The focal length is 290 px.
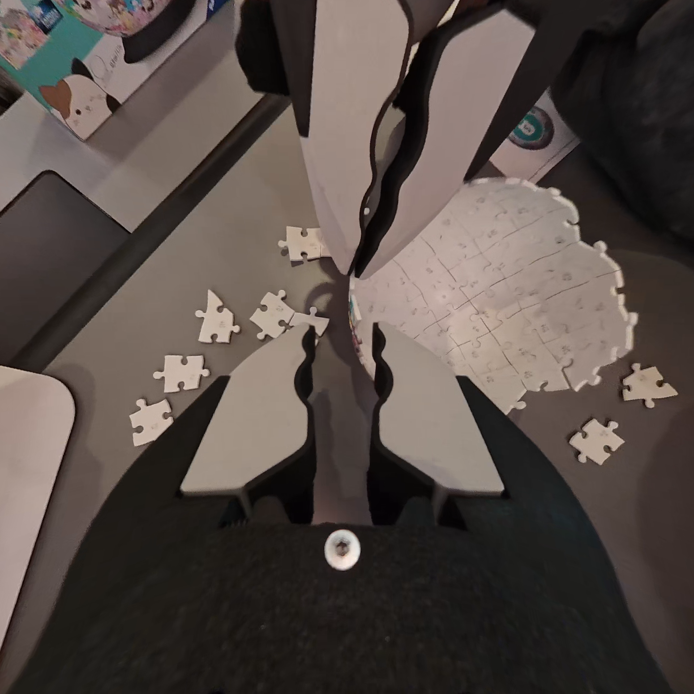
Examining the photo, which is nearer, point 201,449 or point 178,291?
point 201,449

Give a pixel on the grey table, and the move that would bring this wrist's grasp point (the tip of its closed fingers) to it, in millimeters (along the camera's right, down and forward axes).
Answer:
[232, 210], offset (-92, -103, 96)

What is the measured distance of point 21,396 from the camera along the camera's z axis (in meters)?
0.216

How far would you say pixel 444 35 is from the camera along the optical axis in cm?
8.2

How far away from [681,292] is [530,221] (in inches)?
7.61

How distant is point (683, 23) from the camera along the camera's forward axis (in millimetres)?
145

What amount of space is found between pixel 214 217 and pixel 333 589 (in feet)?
0.865

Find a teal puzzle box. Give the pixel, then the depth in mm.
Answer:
(75,67), 211 mm

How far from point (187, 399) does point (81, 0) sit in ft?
0.913

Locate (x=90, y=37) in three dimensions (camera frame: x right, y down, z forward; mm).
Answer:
(-183, -221, 208)

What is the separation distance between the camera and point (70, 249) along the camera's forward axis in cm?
23.3

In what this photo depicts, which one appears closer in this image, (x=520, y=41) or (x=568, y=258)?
(x=520, y=41)

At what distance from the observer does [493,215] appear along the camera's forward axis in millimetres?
159

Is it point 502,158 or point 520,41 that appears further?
point 502,158

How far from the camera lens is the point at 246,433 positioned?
74mm

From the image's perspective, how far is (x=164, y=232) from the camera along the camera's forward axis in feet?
0.776

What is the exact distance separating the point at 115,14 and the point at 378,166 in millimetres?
217

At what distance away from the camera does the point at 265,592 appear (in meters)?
0.044

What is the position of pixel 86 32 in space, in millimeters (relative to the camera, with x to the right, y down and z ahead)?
(-183, -222, 205)
